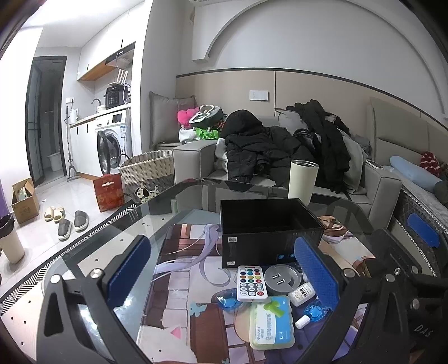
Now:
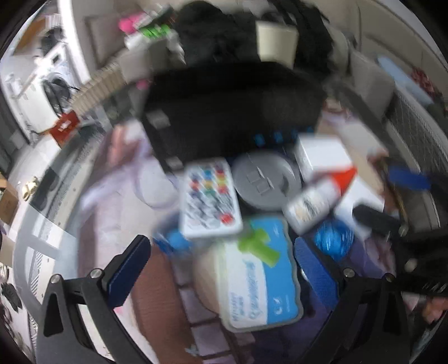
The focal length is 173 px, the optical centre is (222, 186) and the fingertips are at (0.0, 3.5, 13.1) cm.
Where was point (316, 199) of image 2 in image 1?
[307, 288]
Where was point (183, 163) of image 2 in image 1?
[236, 265]
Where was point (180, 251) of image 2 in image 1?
[229, 308]
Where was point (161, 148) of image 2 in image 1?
[227, 253]
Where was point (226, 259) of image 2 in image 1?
[256, 312]
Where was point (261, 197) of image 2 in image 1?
[278, 286]
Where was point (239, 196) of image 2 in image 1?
[266, 284]
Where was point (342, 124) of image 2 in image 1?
[340, 240]
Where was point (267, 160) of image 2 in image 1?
[284, 269]
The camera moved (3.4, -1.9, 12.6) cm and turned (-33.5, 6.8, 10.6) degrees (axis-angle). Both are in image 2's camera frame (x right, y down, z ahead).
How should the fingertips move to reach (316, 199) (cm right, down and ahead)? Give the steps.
Match in image 1: (307, 288)
Lens distortion: too large to triangulate
Depth by eye ≈ 12.2 cm
Right of the camera ≈ 7.4 cm
Down from the camera ≈ 1.0 cm
From the fingertips = (right, down, depth) - fingertips = (7.4, 1.0, 12.2) - (0.0, 3.5, 13.1) = (7.4, -2.5, -0.9) cm
Between the fingers? no
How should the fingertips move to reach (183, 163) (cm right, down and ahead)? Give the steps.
Match in image 1: (236, 265)
Lens distortion: too large to triangulate
Depth by eye ≈ 16.1 cm
Right of the camera ≈ -3.8 cm
Down from the camera ≈ -2.2 cm
From the fingertips = (right, down, depth) - fingertips = (-3.8, -2.2, 16.1) - (0.0, 3.5, 13.1) = (-3.8, -5.7, 3.0) cm
Between the fingers? no
